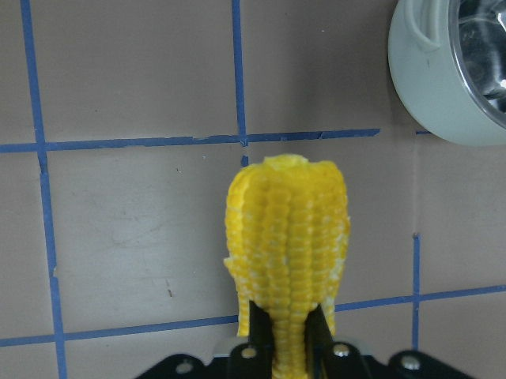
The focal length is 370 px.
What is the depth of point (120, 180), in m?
0.449
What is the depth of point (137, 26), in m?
0.433
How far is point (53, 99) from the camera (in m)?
0.428
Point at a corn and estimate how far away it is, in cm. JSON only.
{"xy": [287, 221], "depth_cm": 13.7}
